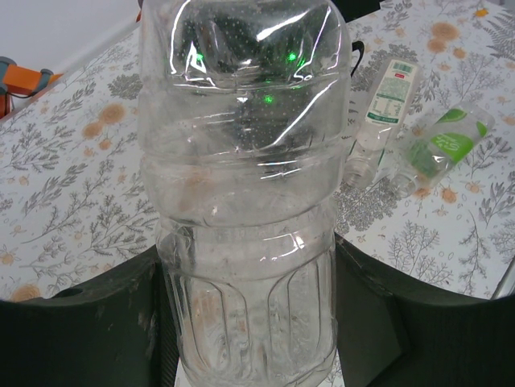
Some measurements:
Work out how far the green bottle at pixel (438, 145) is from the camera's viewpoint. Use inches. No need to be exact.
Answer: Its depth is about 15 inches.
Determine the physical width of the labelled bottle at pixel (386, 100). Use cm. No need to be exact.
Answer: Close to 5 centimetres.
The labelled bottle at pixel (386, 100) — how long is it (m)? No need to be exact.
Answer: around 0.19 metres
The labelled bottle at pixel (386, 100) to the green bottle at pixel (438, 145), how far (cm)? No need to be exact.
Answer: I'd say 9 centimetres.
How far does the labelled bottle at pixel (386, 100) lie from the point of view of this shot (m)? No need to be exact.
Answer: 0.42 metres or so.
